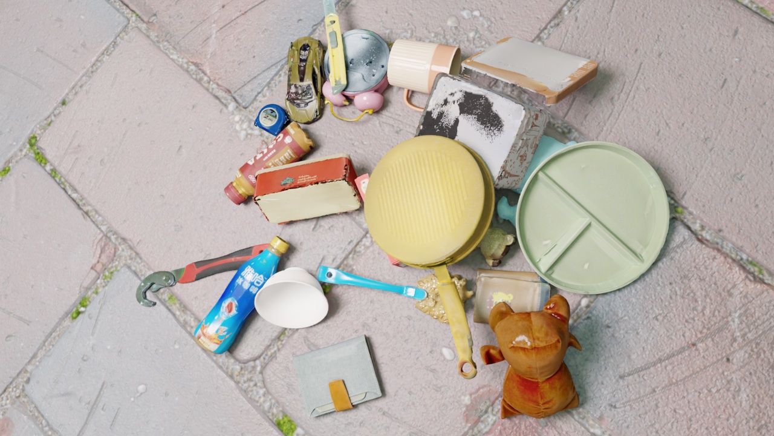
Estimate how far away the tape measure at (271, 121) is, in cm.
100.6
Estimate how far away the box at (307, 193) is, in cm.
92.6
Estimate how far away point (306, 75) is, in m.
0.977
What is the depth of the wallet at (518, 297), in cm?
87.0
